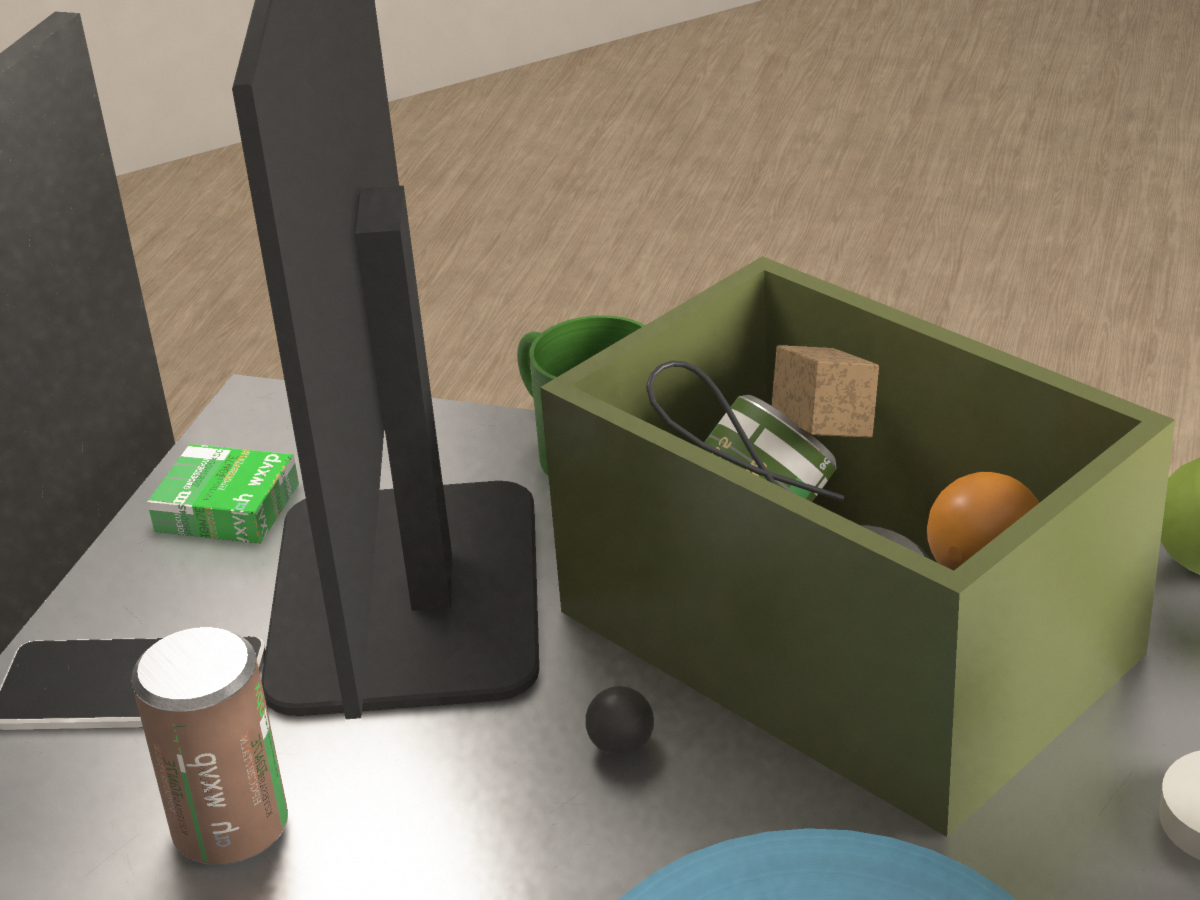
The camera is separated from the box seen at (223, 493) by 135 cm.
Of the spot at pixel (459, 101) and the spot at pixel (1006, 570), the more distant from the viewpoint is the spot at pixel (459, 101).
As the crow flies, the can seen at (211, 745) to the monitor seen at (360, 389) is 21 cm.
